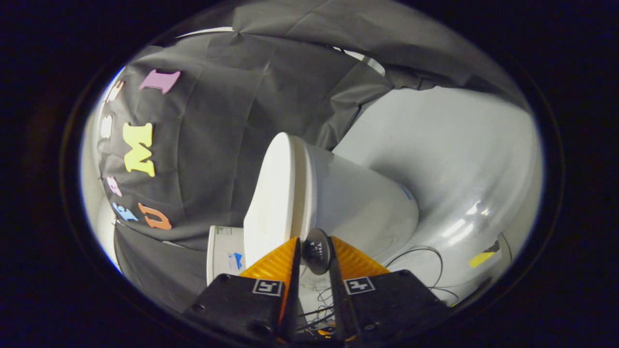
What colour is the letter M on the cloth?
The letter M is yellow.

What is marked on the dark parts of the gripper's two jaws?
Each jaw has a square black-and-white marker on it.

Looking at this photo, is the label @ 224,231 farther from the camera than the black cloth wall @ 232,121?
No.

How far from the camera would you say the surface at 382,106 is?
626 mm.

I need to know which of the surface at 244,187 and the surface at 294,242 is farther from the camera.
The surface at 244,187.

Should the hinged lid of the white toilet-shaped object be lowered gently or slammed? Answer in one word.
Gently

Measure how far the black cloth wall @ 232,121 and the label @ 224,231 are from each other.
683 mm.

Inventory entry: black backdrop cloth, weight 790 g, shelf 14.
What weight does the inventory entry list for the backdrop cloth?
790 g

